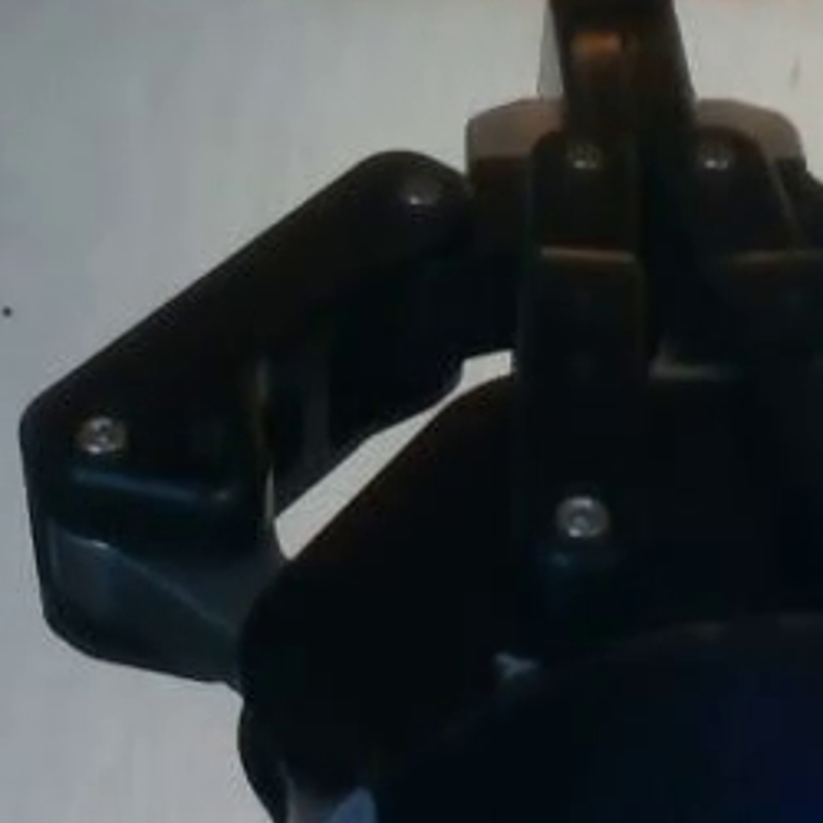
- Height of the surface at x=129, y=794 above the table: 0.000 m.
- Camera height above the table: 0.395 m.
